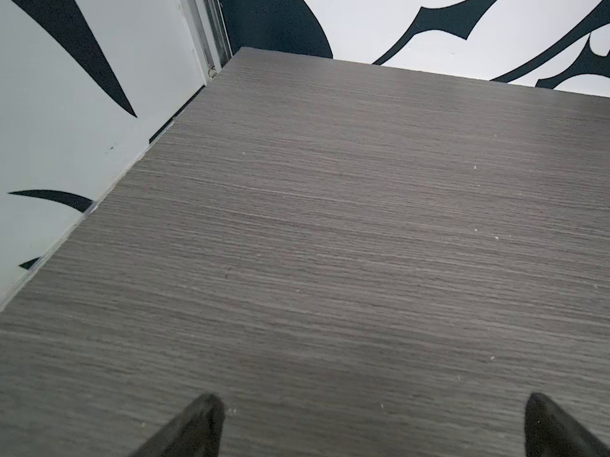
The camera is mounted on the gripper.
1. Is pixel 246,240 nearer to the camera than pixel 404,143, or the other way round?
Pixel 246,240 is closer.
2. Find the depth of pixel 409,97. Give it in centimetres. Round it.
Estimated at 33cm.
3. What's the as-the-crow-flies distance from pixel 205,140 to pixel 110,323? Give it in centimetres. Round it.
I get 16cm.
